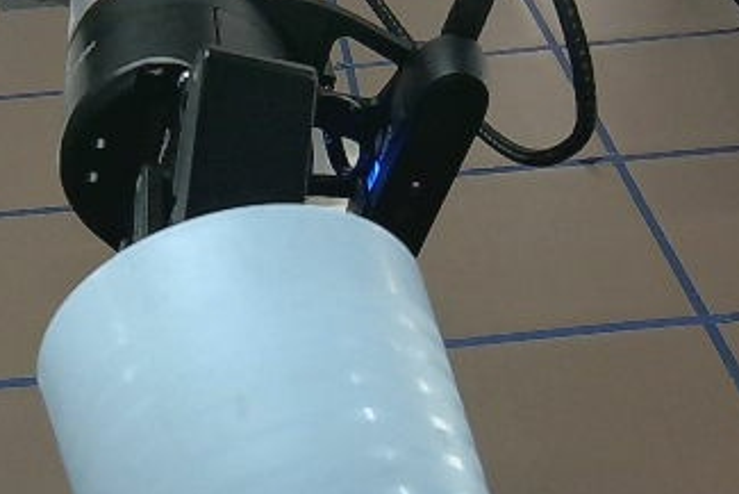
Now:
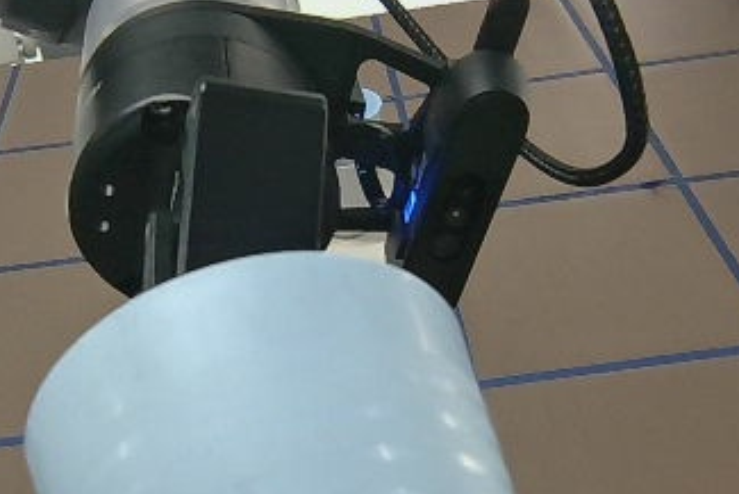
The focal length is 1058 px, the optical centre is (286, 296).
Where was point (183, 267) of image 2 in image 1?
moved
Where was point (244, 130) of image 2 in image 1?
moved
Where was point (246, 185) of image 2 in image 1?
moved
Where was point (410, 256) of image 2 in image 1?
moved
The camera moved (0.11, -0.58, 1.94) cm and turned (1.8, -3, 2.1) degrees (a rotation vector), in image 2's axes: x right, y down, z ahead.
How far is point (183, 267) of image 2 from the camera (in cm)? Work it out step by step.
Match in image 1: it moved, so can't triangulate
Estimated depth ≈ 22.0 cm
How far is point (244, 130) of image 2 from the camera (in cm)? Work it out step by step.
Match in image 1: it moved, so can't triangulate
Estimated depth ≈ 22.1 cm
